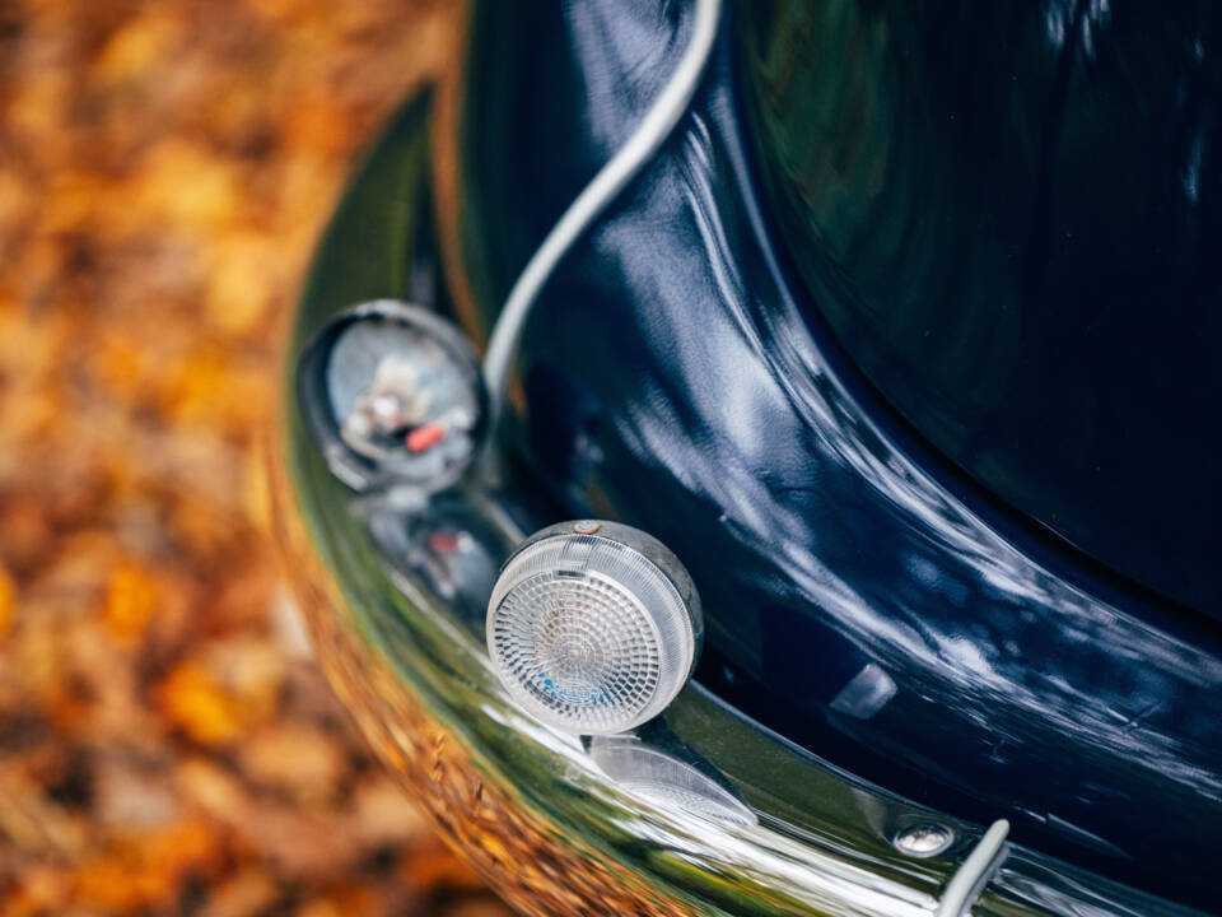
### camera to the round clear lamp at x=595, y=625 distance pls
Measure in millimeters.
626 millimeters

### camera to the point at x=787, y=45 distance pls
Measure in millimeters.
694 millimeters

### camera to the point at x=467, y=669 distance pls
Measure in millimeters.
707 millimeters

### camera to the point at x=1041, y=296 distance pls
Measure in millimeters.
637 millimeters

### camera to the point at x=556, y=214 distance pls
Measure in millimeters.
729 millimeters

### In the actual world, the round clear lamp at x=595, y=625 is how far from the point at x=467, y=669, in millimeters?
97 millimeters

